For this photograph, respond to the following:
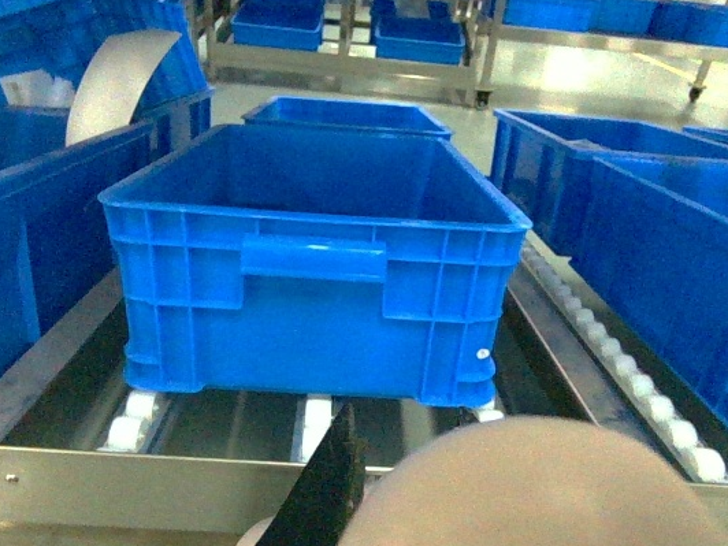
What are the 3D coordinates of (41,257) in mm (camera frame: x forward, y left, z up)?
(494, 291, 14)

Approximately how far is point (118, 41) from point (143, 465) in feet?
2.009

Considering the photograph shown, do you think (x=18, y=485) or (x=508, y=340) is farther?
(x=508, y=340)

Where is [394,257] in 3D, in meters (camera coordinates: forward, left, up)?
(0.402, -0.022, 0.011)

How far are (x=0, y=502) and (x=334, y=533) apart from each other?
0.411m

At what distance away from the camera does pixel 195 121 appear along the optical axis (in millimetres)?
979

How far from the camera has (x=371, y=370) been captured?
0.455m

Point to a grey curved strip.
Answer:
(117, 81)

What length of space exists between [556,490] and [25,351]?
515 millimetres

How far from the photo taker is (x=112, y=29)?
0.805 metres

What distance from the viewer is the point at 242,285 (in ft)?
1.337

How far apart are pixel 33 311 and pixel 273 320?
22.6 centimetres

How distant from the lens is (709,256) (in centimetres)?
52.4

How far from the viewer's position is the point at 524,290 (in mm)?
664

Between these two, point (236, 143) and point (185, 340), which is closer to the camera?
point (185, 340)

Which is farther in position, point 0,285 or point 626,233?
point 626,233

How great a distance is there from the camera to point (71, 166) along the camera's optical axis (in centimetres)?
52.2

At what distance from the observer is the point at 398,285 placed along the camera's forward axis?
0.414 meters
